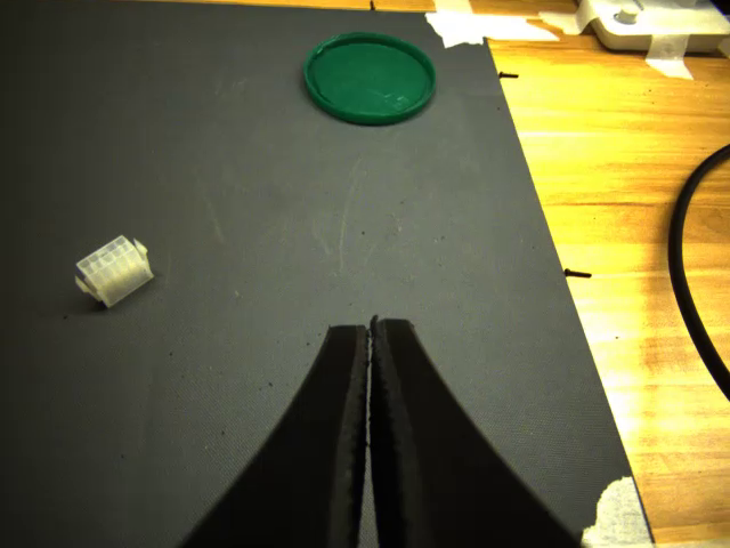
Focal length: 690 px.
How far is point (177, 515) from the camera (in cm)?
23.5
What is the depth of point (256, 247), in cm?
30.8
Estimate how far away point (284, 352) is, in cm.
27.6
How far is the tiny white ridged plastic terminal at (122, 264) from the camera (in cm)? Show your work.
Real size ≈ 2.9 cm
Edges: (84, 291), (146, 249)
Size in the image = √((146 − 84)² + (291 − 249)²) = 75 px
Distance = focal length × real size ÷ size in the image = 690 × 2.9 ÷ 75 = 26.7 cm
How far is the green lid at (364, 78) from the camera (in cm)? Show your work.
Real size ≈ 7.2 cm
Edges: (305, 78), (435, 78)
Size in the image = 435 − 305 = 130 px
Distance = focal length × real size ÷ size in the image = 690 × 7.2 ÷ 130 = 38.2 cm
